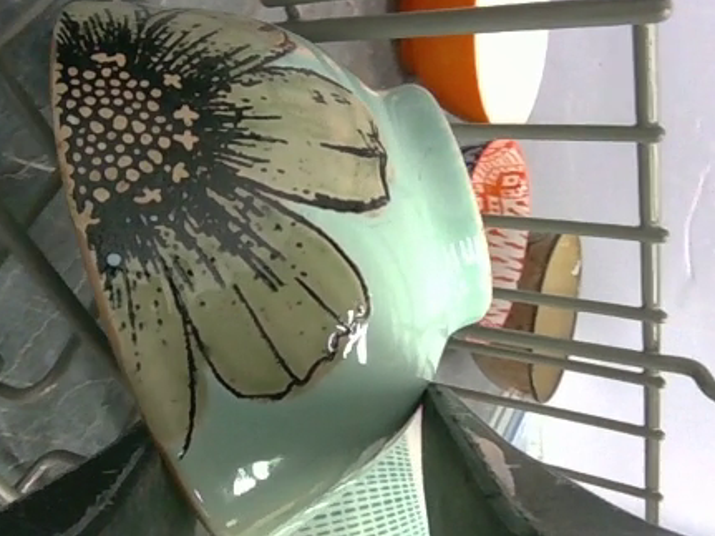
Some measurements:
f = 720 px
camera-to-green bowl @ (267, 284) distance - 10.4 centimeters
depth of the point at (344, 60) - 34.4 centimeters
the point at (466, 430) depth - 10.9 centimeters
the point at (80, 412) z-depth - 22.6 centimeters
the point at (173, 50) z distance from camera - 11.2 centimeters
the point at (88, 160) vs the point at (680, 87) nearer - the point at (88, 160)
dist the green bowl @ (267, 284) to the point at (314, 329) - 1.0 centimeters
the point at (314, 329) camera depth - 10.6 centimeters
